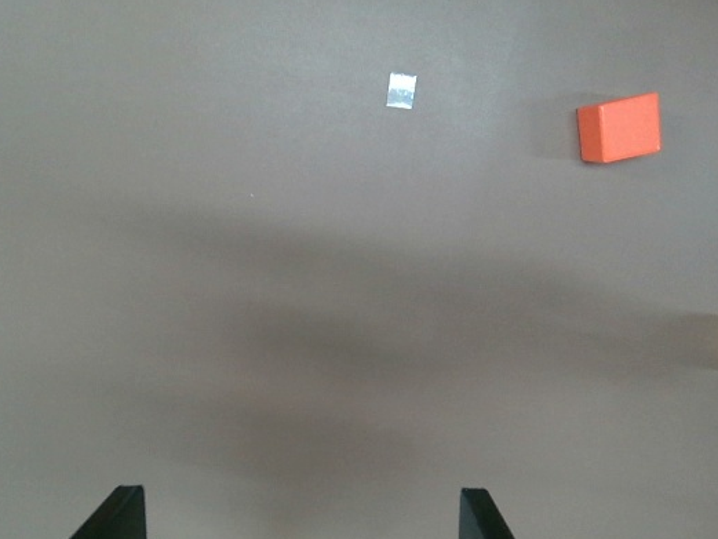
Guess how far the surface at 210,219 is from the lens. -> 535 mm
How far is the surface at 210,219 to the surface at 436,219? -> 226 mm
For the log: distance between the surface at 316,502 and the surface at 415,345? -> 228 mm
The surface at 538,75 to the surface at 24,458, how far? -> 695 mm
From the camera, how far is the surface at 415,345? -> 567 mm
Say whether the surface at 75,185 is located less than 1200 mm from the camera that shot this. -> yes
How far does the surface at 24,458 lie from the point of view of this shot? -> 600 mm
